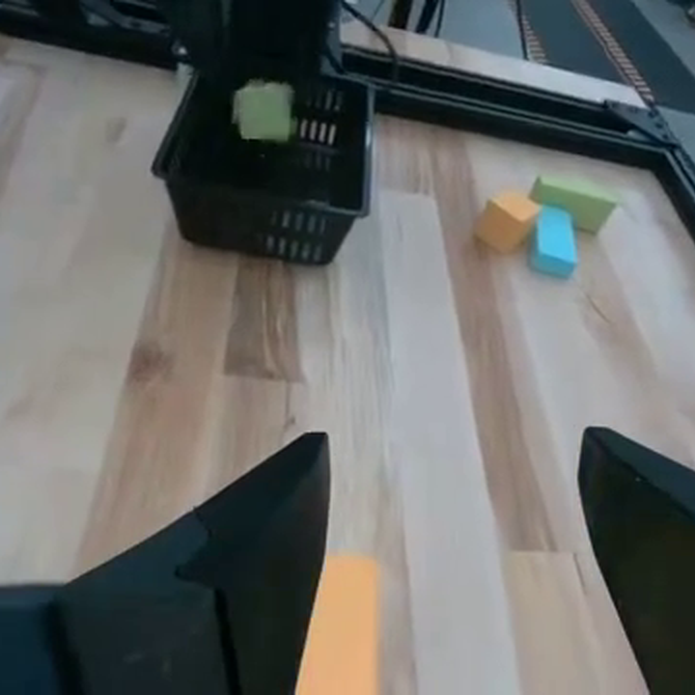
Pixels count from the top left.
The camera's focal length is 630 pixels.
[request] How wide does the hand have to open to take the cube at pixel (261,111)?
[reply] 1.5 inches
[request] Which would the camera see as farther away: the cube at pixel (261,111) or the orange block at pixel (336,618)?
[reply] The cube
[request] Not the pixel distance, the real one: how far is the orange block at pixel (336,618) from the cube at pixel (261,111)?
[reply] 12.1 inches
